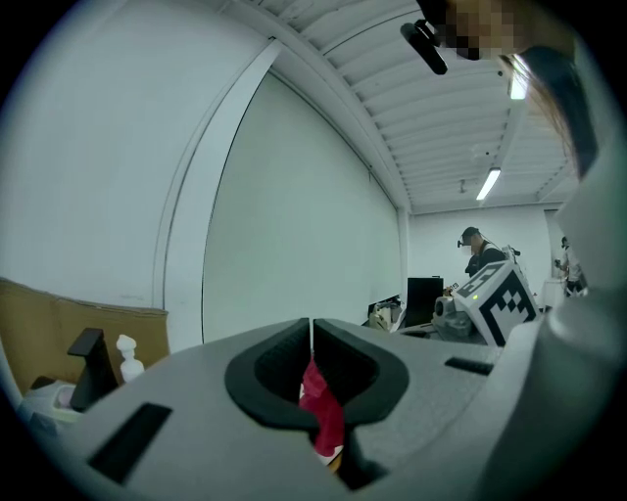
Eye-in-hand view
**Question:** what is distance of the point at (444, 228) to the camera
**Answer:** Roughly 3.342 m

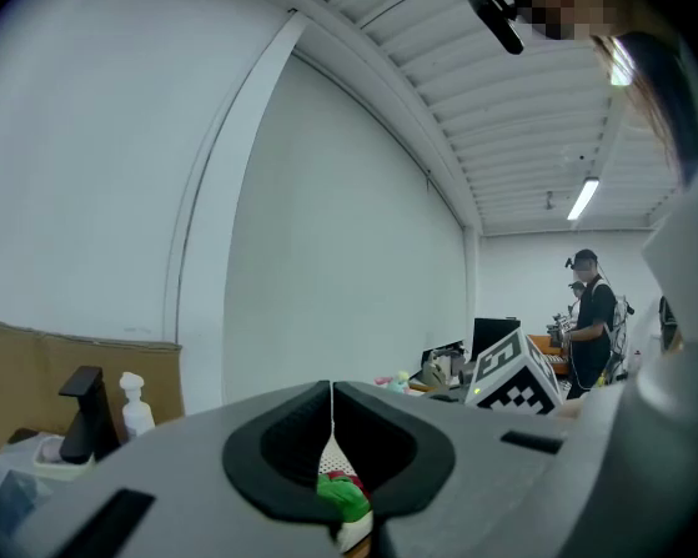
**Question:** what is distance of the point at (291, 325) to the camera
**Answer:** Roughly 0.713 m

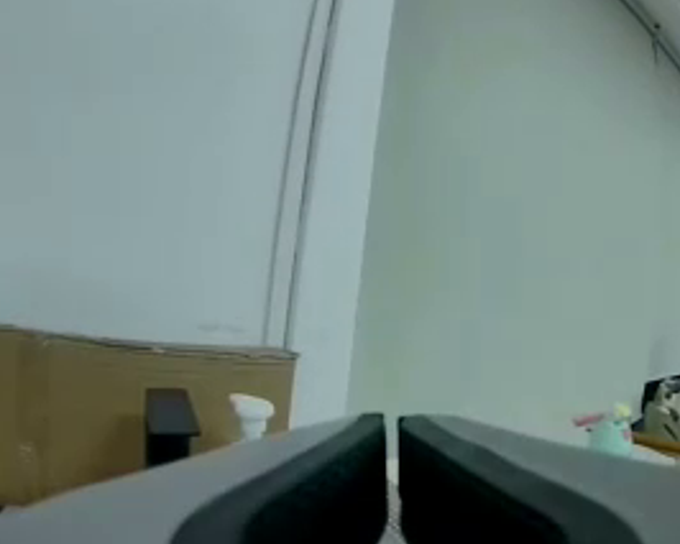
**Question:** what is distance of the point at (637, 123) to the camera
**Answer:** Roughly 1.377 m

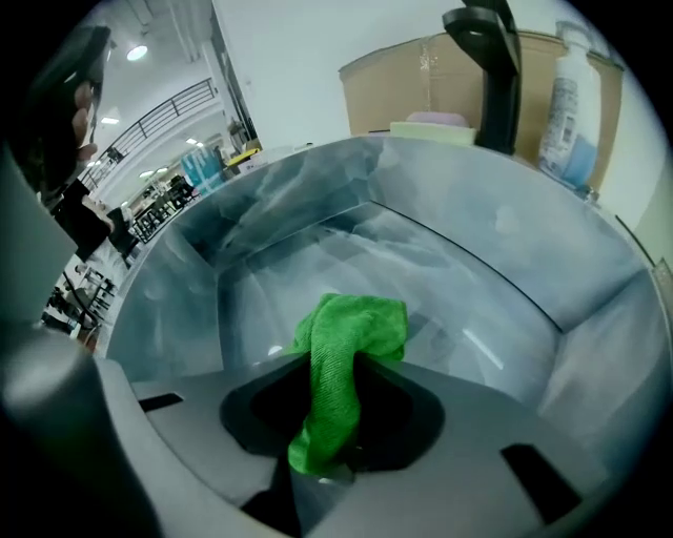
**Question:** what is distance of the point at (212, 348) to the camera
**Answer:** Roughly 0.140 m

